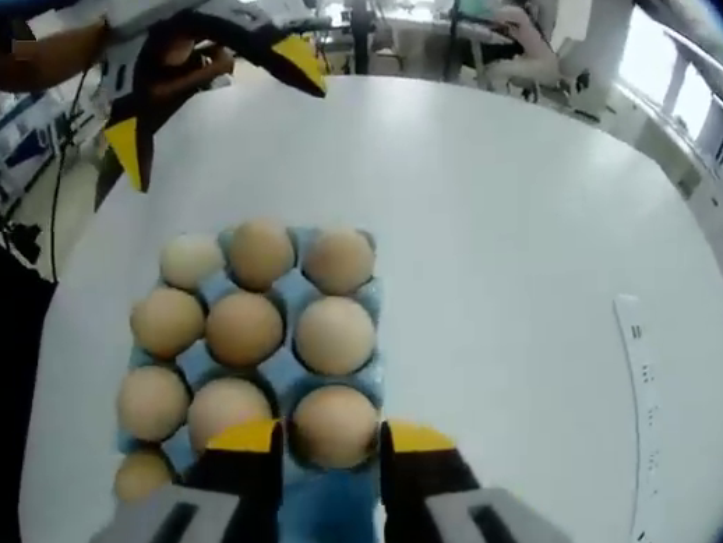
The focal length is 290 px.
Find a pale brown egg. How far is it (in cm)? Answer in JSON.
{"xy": [246, 328], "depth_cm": 13.4}
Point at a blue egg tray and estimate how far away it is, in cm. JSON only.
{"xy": [320, 533], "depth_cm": 9.9}
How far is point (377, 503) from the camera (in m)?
0.11
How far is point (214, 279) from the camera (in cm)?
16.5
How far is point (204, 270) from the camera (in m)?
0.17
